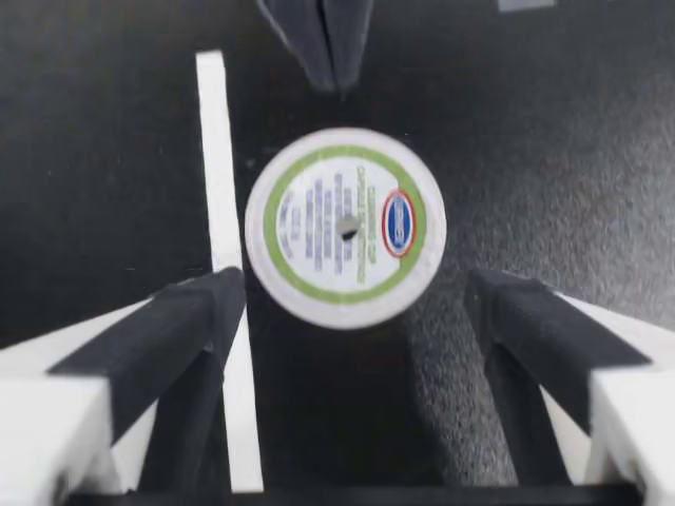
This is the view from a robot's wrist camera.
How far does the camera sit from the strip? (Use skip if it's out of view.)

approx. 21.2 cm

